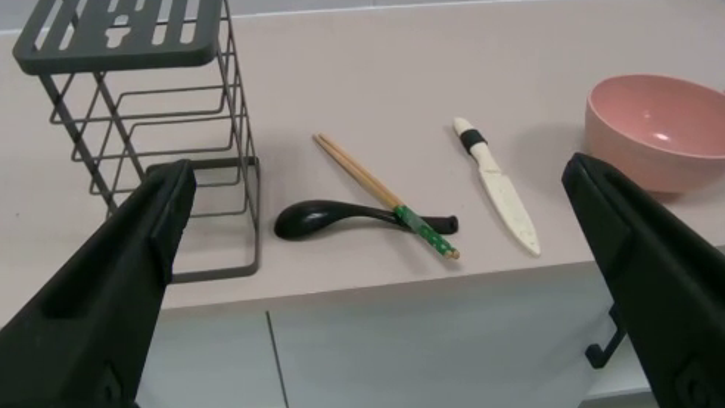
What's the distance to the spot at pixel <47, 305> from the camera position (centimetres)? It's about 7.9cm away.
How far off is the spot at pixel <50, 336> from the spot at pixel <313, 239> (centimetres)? Somewhere around 35.8cm.
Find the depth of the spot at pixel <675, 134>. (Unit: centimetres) That's 51.3cm.
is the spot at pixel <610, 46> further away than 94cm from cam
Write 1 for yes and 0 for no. 0
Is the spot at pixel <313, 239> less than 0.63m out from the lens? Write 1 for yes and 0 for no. 1
